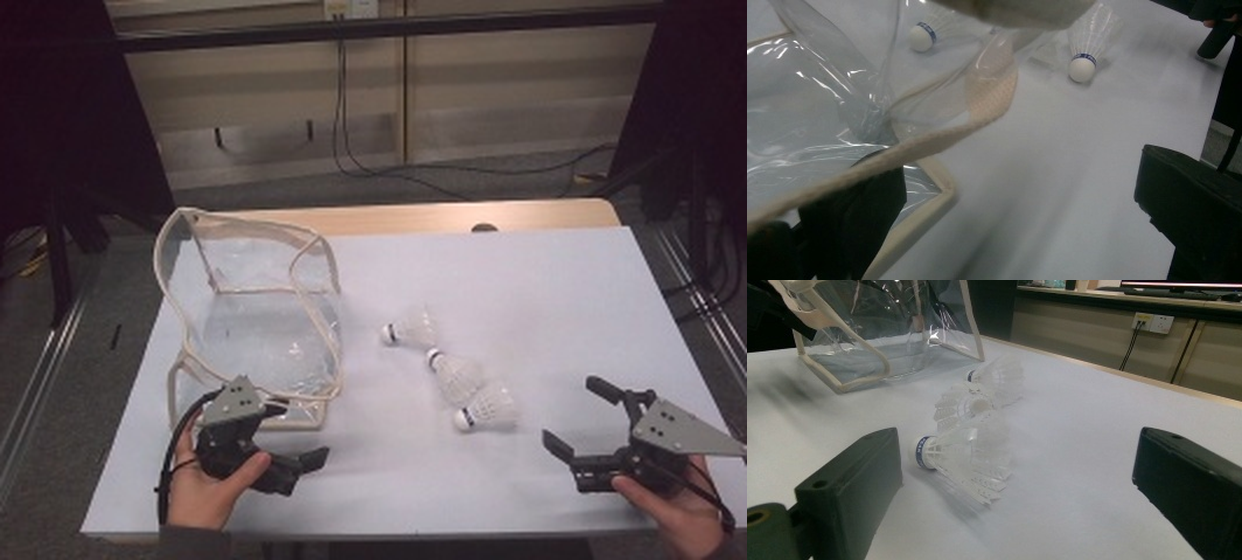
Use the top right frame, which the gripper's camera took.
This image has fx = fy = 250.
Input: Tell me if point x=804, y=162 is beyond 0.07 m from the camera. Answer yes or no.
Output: Yes
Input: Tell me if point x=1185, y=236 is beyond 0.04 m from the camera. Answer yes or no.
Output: Yes
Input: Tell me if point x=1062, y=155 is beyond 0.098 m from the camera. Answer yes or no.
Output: Yes
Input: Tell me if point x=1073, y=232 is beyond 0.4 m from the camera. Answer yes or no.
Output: No
